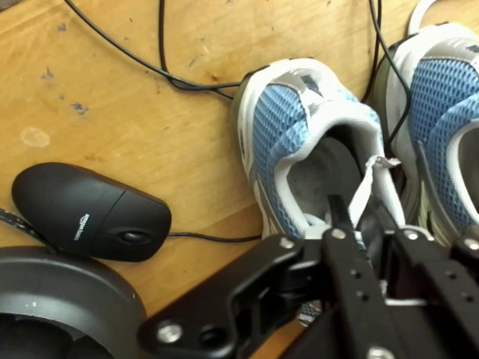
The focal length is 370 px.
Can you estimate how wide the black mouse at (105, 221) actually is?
approximately 5.9 centimetres
